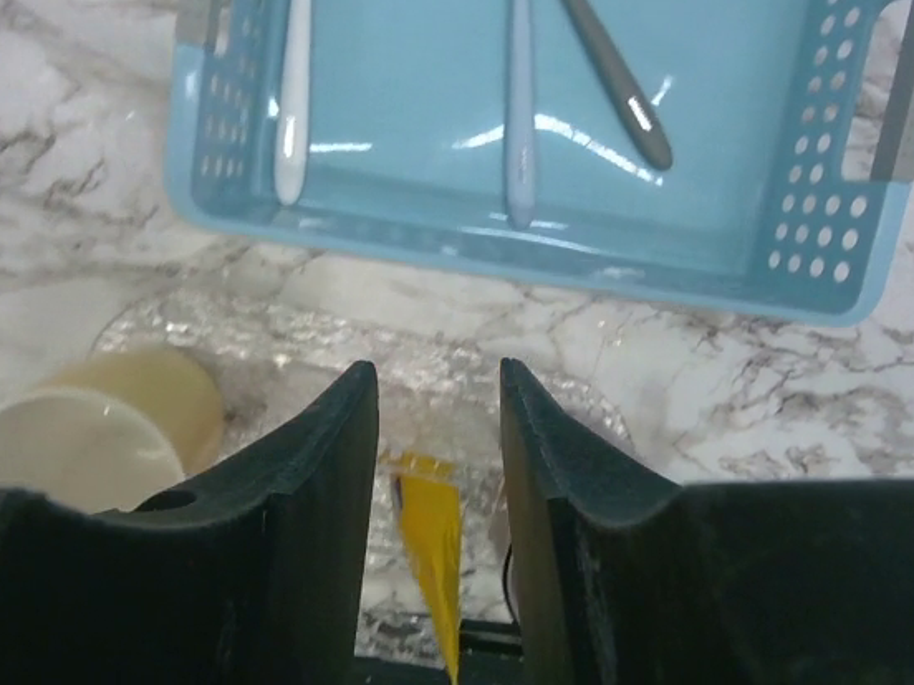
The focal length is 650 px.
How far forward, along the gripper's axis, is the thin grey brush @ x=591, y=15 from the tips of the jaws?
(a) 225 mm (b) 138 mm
(a) 225 mm

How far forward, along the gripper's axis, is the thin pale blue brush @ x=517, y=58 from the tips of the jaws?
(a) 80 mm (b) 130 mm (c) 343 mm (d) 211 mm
(d) 211 mm

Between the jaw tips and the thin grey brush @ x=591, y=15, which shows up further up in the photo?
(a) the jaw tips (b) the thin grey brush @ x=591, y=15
(b) the thin grey brush @ x=591, y=15

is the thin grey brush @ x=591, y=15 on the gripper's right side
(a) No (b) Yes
(b) Yes

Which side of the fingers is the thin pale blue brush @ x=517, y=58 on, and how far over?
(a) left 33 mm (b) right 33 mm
(b) right 33 mm

